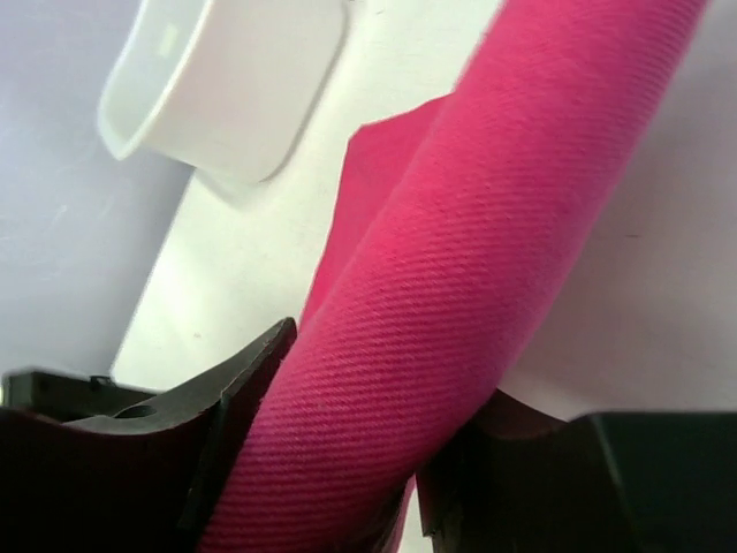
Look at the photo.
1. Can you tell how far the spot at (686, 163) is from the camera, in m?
0.214 meters
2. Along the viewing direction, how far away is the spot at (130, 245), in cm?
76.3 centimeters
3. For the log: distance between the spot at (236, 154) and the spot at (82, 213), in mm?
393 millimeters
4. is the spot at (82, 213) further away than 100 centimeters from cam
no
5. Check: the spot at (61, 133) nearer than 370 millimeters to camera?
no
